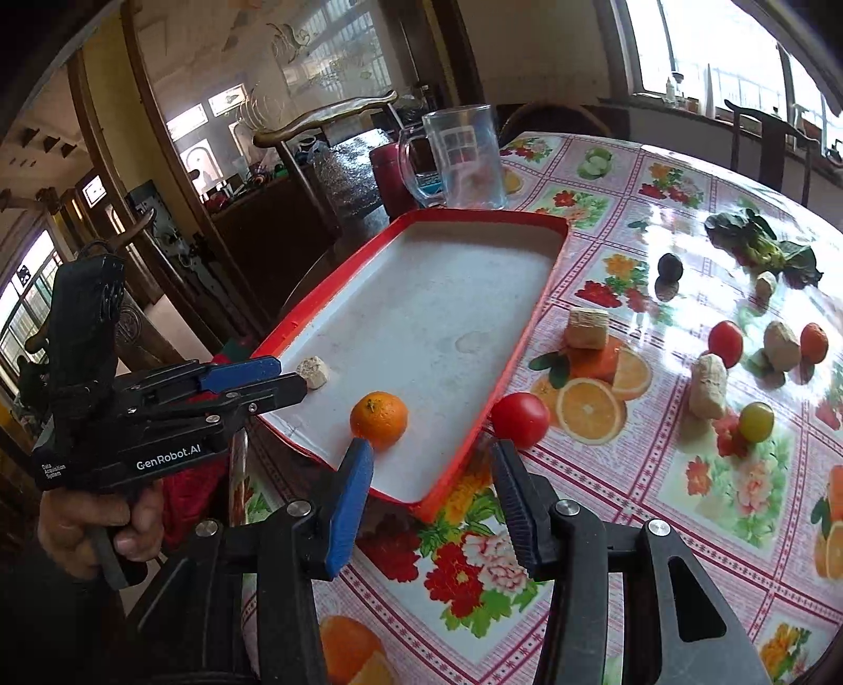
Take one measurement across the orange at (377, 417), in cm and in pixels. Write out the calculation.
Actual size ≈ 3.3 cm
Edges: (357, 403), (402, 434)
Apparent size = √((402 - 357)² + (434 - 403)²) = 55 px
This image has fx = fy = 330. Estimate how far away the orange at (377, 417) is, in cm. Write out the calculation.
Depth = focal length × actual size / apparent size = 330 × 3.3 / 55 = 19.8 cm
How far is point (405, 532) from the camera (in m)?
0.161
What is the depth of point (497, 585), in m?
0.130
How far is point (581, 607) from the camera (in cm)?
4.3
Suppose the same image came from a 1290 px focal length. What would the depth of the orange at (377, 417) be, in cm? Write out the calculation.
Depth = focal length × actual size / apparent size = 1290 × 3.3 / 55 = 77.4 cm
